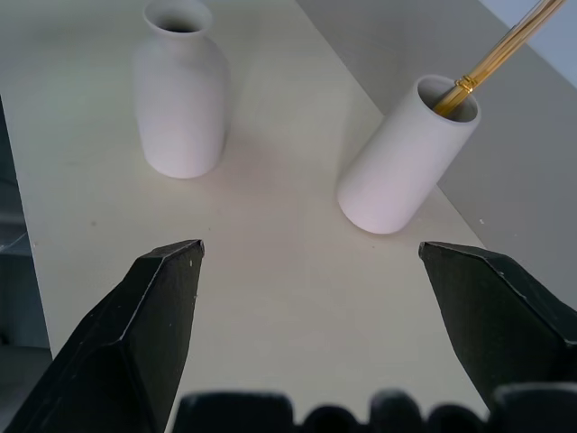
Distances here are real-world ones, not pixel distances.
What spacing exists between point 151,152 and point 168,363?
10.81 inches

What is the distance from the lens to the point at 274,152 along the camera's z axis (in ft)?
1.242

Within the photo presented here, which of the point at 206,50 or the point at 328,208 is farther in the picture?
the point at 328,208

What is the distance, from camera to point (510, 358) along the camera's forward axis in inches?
2.70

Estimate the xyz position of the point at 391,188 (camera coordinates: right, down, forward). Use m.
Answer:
(0.089, -0.023, 0.297)

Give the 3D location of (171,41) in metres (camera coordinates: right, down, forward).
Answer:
(-0.074, -0.115, 0.233)

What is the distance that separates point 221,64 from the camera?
26.8 centimetres

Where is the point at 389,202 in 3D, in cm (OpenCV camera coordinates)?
(9.2, -1.2, 31.0)

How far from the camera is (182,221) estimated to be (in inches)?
12.28

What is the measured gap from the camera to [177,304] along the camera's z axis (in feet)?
0.266

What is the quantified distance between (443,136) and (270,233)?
163 millimetres

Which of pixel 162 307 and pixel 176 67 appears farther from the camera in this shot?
pixel 176 67

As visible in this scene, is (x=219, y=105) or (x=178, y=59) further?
(x=219, y=105)

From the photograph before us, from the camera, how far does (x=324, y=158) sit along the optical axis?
392 millimetres

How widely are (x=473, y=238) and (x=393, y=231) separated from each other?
10.6 cm

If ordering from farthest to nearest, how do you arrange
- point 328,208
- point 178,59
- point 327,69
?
point 327,69 > point 328,208 > point 178,59

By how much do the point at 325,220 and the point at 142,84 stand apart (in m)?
0.197

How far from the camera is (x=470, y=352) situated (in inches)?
3.19

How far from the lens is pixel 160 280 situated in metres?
0.072

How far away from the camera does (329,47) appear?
1.663 ft

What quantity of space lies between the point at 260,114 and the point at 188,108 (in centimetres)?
14.8

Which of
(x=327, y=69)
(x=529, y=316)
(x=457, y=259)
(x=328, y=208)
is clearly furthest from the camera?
(x=327, y=69)
